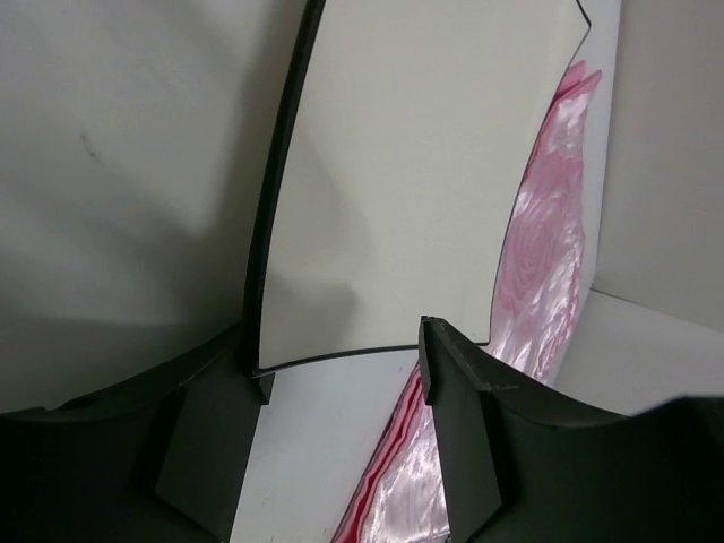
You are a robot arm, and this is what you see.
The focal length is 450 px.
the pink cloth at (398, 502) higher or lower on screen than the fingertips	Lower.
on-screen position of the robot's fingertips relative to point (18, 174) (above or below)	Below.
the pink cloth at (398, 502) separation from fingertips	8.4 inches.
